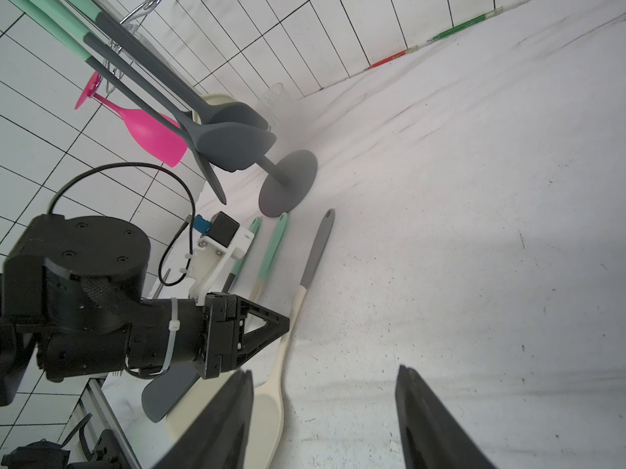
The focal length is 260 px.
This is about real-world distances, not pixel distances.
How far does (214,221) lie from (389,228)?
0.665ft

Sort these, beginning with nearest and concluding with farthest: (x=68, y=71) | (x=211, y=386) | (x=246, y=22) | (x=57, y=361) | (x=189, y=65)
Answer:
(x=57, y=361) < (x=211, y=386) < (x=246, y=22) < (x=68, y=71) < (x=189, y=65)

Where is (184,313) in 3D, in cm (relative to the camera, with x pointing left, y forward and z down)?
(12.2, 25.6, 7.1)

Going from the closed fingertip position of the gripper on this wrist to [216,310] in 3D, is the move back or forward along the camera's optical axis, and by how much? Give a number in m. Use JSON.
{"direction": "forward", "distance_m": 0.153}

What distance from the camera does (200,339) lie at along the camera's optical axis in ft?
0.837

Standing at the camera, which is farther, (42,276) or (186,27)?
(186,27)

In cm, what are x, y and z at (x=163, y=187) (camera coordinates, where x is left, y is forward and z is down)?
(41.8, 75.2, -12.4)

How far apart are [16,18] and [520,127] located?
0.905 m

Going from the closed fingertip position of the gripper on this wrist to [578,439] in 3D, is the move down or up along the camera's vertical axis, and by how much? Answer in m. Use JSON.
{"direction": "down", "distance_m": 0.072}

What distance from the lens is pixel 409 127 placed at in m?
0.373

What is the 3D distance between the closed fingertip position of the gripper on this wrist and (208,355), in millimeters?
180

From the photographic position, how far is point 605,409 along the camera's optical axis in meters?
0.161

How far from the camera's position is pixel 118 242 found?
21.1 cm

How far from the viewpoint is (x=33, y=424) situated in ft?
1.890

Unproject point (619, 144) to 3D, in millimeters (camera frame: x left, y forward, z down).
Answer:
(-263, 215, -72)

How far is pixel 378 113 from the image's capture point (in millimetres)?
429

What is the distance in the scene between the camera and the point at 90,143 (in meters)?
0.632

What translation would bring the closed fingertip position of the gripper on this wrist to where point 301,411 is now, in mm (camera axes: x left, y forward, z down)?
(16, 189, 128)

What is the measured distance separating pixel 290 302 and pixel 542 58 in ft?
1.351

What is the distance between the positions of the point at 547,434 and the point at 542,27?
40.9 cm

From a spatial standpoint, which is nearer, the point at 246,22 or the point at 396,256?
the point at 396,256

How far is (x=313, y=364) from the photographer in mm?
299

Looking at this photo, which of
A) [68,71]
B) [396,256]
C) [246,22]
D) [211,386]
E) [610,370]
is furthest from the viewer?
[68,71]

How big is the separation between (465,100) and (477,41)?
0.105m

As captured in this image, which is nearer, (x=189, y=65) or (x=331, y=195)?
(x=331, y=195)

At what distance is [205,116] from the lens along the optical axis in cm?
36.5
